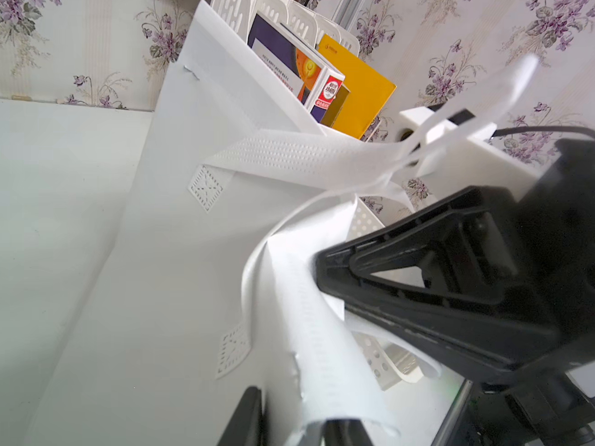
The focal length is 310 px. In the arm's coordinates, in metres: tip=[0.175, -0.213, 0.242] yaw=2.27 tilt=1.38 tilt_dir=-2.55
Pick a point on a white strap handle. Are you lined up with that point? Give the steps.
White strap handle: at (312, 334)
Going straight down, the gripper lands at: (295, 398)
Gap right in the image: about -0.005 m (measured in the arm's xy plane; from this camera angle, the point appears right of the landing spot)
Gap up in the image: about 0.008 m
Image right, in the arm's axes = (cos(yaw), sin(yaw)) = (cos(2.27), sin(2.27)) = (-0.644, 0.765)
Image up, in the arm's axes = (-sin(yaw), cos(yaw)) = (-0.765, -0.644)
Move = gap right * image right + gap up * image up = -0.005 * (-0.644, 0.765) + 0.008 * (-0.765, -0.644) = (-0.003, -0.009) m
Target = tip + move = (0.175, -0.213) + (-0.003, -0.009) = (0.172, -0.222) m
Distance to move = sqrt((-0.003)^2 + (-0.009)^2) = 0.009 m
Lined up (within 0.02 m)? 0.009 < 0.02, so yes
